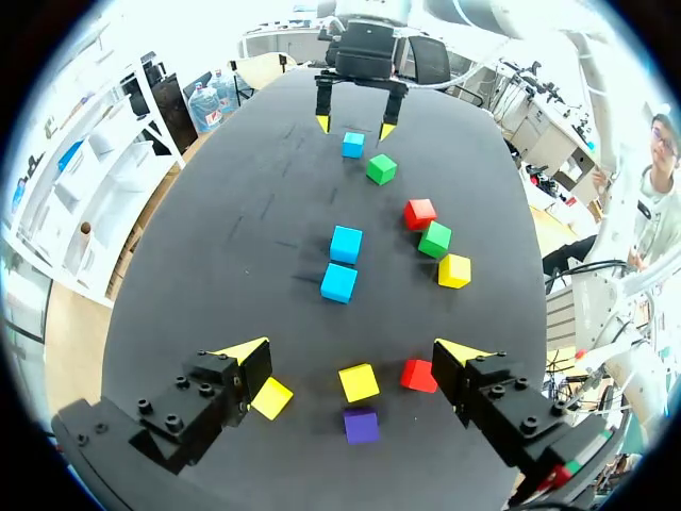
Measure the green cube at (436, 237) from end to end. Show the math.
True span ~ 4.2 cm
Opposite edges: (428, 255), (443, 225)
Span in the image = sqrt((443 - 428)**2 + (255 - 225)**2) = 34 px
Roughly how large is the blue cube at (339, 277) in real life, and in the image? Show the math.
True span ~ 3.5 cm
Opposite edges: (333, 299), (343, 266)
Span in the image = sqrt((343 - 333)**2 + (299 - 266)**2) = 34 px
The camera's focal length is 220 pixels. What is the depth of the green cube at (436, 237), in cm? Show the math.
Distance from the camera = focal length * true span / span in the image = 220 * 4.2 / 34 = 27.2 cm
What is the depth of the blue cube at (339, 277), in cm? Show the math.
Distance from the camera = focal length * true span / span in the image = 220 * 3.5 / 34 = 22.6 cm
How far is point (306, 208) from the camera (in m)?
0.291
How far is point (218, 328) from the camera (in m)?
0.217
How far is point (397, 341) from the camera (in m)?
0.232
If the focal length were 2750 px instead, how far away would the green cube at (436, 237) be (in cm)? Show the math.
Distance from the camera = focal length * true span / span in the image = 2750 * 4.2 / 34 = 339.7 cm
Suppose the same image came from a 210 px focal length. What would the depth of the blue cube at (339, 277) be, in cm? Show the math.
Distance from the camera = focal length * true span / span in the image = 210 * 3.5 / 34 = 21.6 cm
